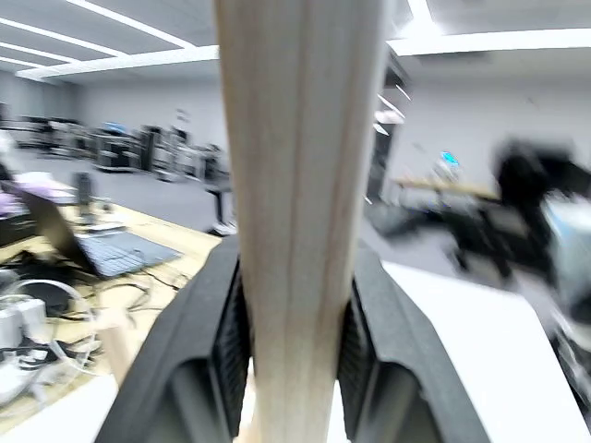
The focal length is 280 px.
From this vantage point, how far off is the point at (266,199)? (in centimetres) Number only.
5.1

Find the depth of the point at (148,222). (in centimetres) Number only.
122.8

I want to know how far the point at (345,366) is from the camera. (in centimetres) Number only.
6.7

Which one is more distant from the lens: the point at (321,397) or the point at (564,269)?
point at (564,269)

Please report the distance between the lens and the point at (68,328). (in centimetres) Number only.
54.5

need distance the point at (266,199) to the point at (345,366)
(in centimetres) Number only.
4.5

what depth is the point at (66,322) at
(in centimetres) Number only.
55.8

